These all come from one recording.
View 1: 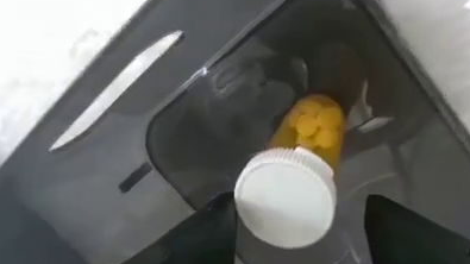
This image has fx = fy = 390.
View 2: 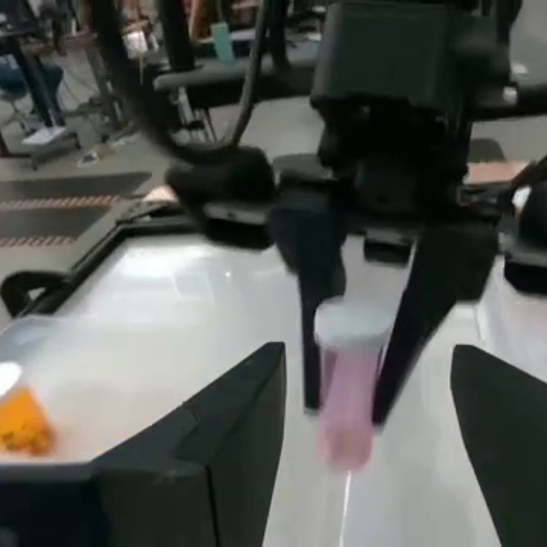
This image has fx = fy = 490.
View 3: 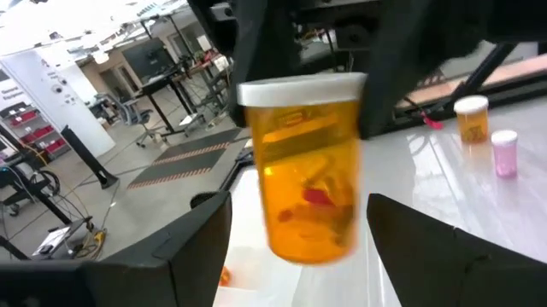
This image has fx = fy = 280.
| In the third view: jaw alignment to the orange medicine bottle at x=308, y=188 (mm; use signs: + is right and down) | 1, -11 |
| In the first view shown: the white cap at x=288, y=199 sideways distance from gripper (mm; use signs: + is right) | -5 |
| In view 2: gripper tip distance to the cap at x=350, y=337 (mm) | 58 |
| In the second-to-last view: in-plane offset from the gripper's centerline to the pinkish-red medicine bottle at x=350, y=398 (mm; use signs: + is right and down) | -2, 45 |
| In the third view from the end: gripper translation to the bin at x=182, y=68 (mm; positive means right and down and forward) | -48, -28, 73 |
